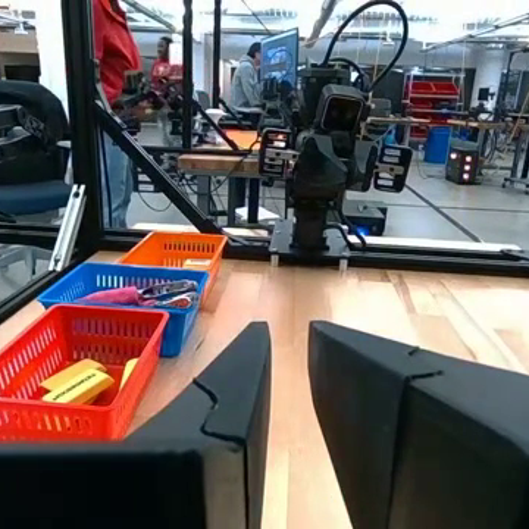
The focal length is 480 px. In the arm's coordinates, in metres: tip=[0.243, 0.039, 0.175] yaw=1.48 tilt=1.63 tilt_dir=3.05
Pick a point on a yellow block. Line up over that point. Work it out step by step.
Yellow block: pixel (53, 382)
Going straight down, the gripper lands: below the picture
Offset right in the picture: about -0.165 m
Offset up in the picture: about 0.242 m
Picture right, in the arm's axes = (cos(yaw), sin(yaw)) = (cos(1.48), sin(1.48)) = (0.091, 0.996)
Picture up, in the arm's axes = (-sin(yaw), cos(yaw)) = (-0.996, 0.091)
Move = offset right * picture right + offset up * picture up = -0.165 * (0.091, 0.996) + 0.242 * (-0.996, 0.091) = (-0.256, -0.142) m
New position = tip + move = (0.243, 0.039) + (-0.256, -0.142) = (-0.013, -0.103) m
Length of the move = sqrt((-0.256)^2 + (-0.142)^2) = 0.293 m
Already lined up (within 0.02 m)? 0.293 >= 0.02, so no
